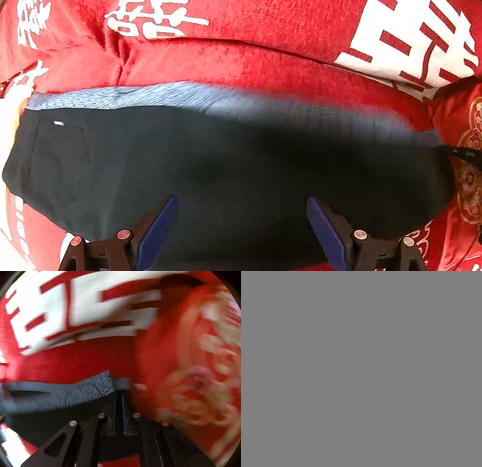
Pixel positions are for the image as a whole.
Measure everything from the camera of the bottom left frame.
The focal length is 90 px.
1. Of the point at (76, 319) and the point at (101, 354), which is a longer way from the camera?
The point at (101, 354).
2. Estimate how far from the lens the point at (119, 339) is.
Approx. 17.6 cm.
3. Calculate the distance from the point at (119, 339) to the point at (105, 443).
Approx. 17.1 cm.
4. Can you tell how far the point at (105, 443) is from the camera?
Approx. 5.2 cm.
